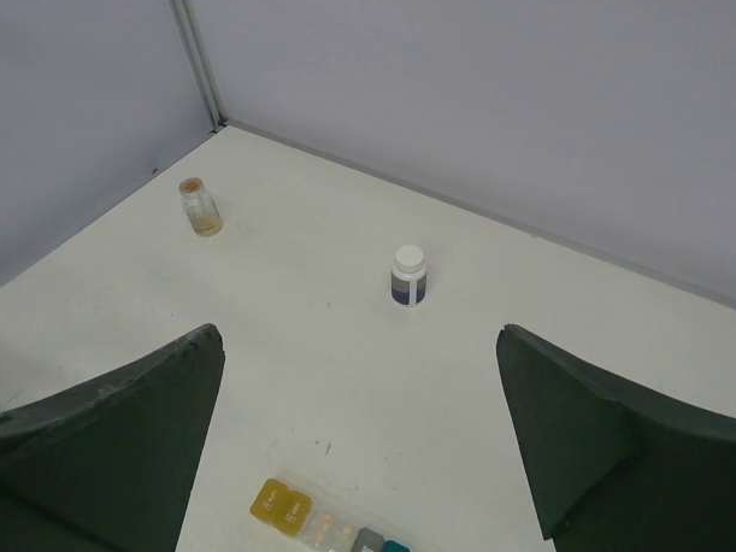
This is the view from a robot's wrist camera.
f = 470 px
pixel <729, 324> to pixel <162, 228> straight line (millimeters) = 897
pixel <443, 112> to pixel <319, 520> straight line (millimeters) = 601
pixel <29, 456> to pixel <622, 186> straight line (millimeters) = 737
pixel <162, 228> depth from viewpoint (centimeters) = 83
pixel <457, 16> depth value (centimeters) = 63
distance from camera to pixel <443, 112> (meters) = 0.74
